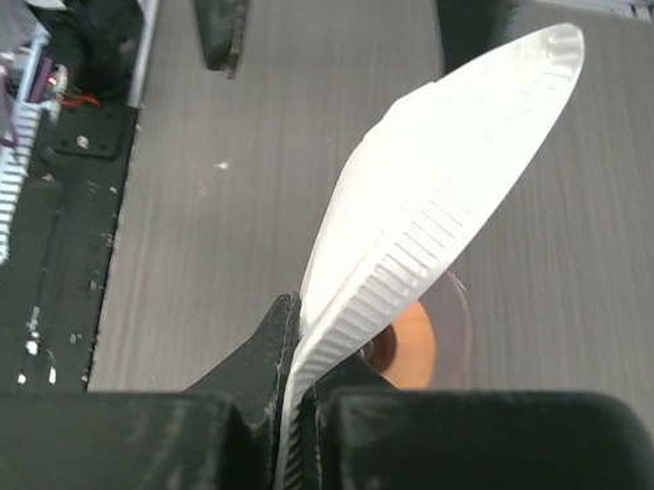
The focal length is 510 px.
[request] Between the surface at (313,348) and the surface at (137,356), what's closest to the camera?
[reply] the surface at (313,348)
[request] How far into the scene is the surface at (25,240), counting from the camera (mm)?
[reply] 501 mm
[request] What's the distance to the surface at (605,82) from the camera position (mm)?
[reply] 710 mm
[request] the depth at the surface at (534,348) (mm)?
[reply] 567 mm
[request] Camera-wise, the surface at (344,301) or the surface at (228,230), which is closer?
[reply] the surface at (344,301)
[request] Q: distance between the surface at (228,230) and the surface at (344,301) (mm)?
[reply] 468 mm
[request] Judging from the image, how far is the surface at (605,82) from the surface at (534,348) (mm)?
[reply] 396 mm
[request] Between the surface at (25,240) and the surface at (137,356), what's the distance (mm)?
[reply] 165 mm
